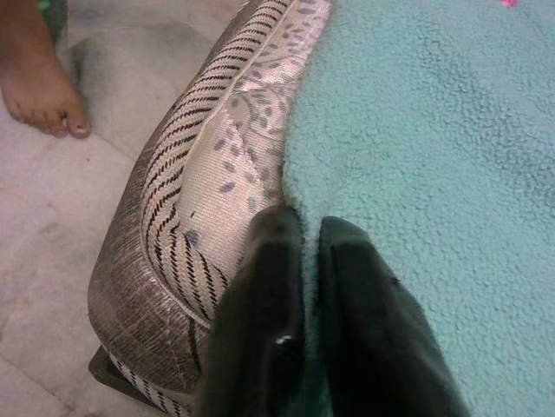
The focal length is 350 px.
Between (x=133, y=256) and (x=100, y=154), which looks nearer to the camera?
(x=133, y=256)

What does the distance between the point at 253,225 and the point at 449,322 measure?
6.0 cm

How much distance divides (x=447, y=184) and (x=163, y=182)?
0.302ft

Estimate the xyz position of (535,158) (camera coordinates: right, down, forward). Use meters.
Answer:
(0.093, -0.018, 0.128)

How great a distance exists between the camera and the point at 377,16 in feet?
0.432

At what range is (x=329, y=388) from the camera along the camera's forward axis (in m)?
0.068

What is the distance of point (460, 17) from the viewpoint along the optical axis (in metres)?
0.146

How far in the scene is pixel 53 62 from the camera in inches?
20.58

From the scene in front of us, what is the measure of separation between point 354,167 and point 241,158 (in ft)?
0.116

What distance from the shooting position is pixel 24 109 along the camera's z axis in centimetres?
53.4

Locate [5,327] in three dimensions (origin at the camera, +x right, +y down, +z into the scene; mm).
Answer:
(-347, 149, 440)

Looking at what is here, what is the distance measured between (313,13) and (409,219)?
8.4cm

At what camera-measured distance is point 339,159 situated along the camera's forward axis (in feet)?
0.350

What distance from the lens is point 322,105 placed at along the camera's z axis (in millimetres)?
112

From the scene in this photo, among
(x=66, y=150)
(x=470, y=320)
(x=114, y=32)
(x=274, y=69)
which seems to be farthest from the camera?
(x=114, y=32)

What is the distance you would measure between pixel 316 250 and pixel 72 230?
51.5 centimetres

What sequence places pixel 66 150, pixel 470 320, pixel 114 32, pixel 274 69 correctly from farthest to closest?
1. pixel 114 32
2. pixel 66 150
3. pixel 274 69
4. pixel 470 320

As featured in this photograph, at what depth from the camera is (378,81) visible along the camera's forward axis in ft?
0.407

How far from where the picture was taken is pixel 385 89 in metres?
0.124

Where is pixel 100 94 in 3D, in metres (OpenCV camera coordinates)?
(-0.311, -0.195, 0.596)

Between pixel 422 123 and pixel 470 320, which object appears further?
pixel 422 123

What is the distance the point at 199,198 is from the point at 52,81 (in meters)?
0.569

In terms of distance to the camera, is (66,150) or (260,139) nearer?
(260,139)
